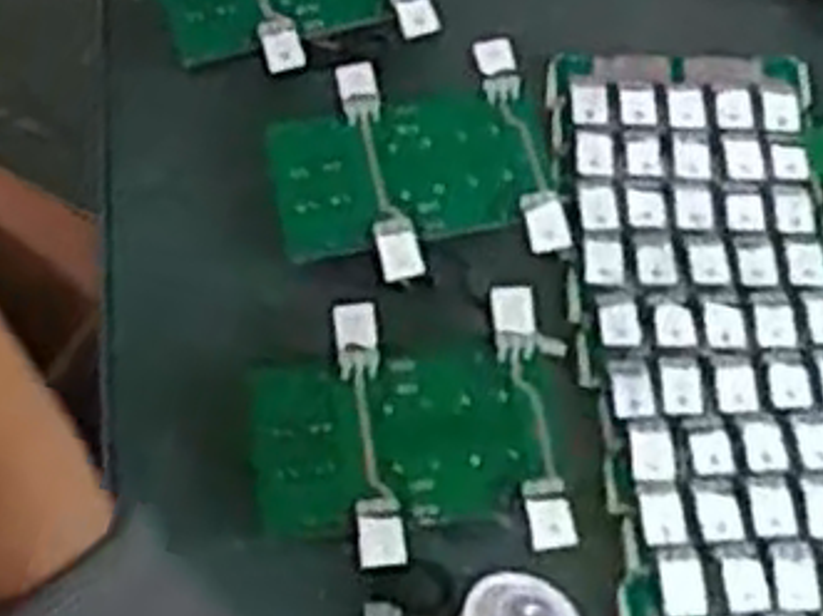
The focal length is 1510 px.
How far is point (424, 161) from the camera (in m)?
0.662
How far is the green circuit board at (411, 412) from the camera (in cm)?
60.6
